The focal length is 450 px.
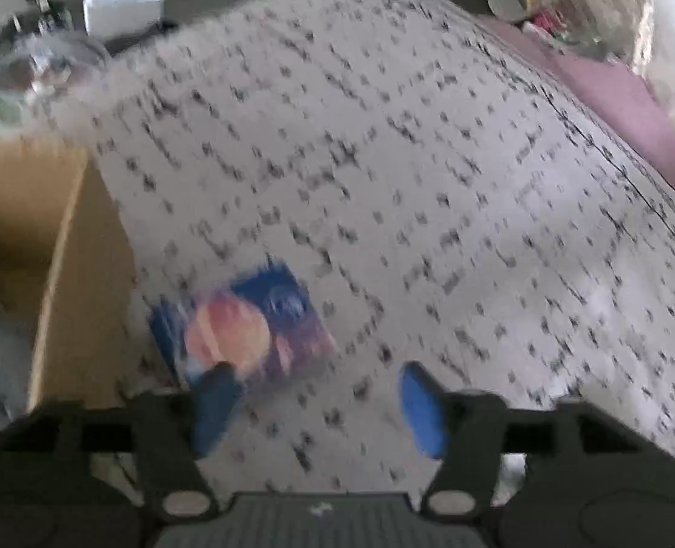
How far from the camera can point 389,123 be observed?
0.295 metres

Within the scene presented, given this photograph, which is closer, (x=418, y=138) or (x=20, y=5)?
(x=418, y=138)

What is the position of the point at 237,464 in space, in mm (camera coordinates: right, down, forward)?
(-44, 85, 186)

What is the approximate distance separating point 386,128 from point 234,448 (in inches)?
8.63

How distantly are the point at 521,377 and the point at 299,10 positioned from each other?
1.059 feet

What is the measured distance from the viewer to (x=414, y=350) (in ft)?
0.767

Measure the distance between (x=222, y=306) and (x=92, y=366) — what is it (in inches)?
2.71

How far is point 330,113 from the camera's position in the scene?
11.34 inches

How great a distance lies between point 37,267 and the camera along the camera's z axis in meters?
0.191

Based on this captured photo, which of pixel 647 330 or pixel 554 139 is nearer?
pixel 647 330

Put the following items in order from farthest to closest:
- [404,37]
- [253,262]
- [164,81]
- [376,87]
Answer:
[404,37], [376,87], [164,81], [253,262]

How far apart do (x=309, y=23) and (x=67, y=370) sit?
0.317 metres

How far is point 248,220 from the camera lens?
0.796 ft

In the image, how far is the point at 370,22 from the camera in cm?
34.6

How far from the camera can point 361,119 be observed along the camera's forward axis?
0.955 feet

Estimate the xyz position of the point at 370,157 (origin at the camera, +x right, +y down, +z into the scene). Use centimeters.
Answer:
(2.1, -7.4, 28.0)

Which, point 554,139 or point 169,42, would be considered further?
point 554,139

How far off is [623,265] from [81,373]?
1.133 ft

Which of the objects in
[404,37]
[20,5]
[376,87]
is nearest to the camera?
[376,87]

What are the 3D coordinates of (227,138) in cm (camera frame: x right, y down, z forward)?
(-6.7, -8.3, 26.2)

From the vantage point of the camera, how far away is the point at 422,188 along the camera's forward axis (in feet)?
0.917

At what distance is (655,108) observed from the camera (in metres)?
0.413

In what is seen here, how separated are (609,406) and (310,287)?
201mm
